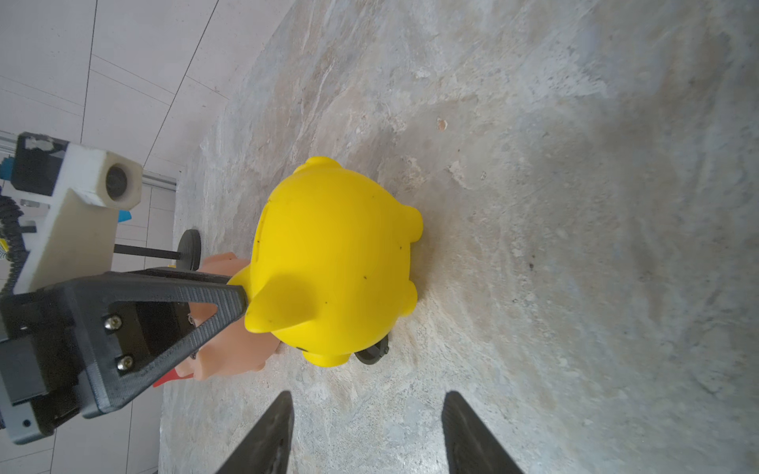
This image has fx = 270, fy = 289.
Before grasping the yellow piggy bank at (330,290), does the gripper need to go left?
yes
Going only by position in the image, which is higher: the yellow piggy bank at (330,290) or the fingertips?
The yellow piggy bank at (330,290) is higher in the image.
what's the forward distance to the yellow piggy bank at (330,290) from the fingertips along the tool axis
The yellow piggy bank at (330,290) is 0.056 meters ahead.
